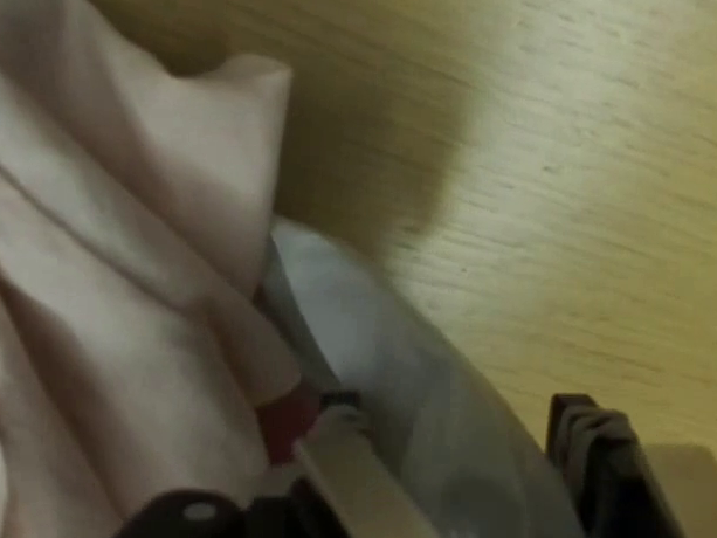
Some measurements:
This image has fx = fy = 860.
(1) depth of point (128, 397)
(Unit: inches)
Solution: About 6.1 in.
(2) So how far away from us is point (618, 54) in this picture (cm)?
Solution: About 19.6 cm.
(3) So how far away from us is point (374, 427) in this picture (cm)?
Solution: About 15.0 cm.
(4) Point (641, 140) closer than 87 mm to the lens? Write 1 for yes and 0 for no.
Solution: 0
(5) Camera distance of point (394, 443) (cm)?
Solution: About 14.7 cm.
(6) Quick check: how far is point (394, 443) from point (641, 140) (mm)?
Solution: About 102 mm.
